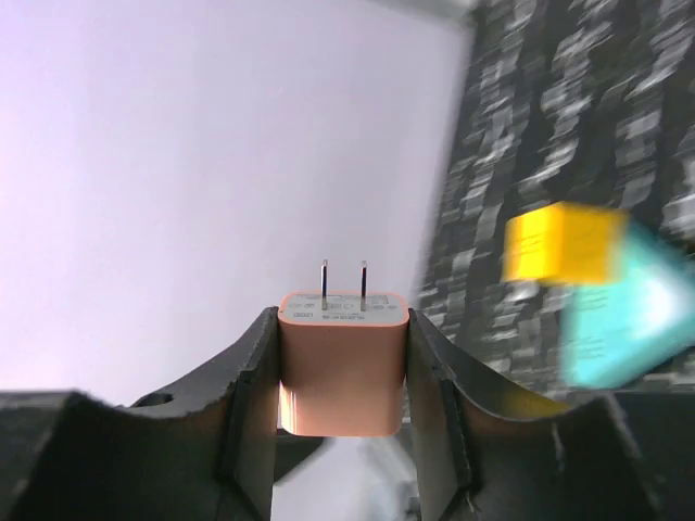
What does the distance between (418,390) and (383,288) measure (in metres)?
0.638

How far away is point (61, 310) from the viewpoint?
617 mm

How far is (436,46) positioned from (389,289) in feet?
1.362

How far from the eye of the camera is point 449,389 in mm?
87

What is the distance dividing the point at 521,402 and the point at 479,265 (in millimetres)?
533

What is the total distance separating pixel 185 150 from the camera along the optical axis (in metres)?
0.619

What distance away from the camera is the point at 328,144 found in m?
0.678

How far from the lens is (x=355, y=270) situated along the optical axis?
0.738 metres

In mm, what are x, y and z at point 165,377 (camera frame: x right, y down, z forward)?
(-301, 181, 683)

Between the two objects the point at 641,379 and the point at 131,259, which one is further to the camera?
the point at 131,259

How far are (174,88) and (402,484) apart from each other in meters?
0.704

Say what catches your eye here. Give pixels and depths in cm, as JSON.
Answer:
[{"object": "salmon-pink plastic plug", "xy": [344, 370], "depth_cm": 13.5}]

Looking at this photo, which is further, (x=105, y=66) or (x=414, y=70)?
(x=414, y=70)

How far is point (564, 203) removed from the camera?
1.492ft

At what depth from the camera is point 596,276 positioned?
338 millimetres

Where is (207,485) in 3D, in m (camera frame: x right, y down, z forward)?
(-0.022, 0.034, 0.066)

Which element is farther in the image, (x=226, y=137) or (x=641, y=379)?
(x=226, y=137)

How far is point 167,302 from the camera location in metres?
0.658
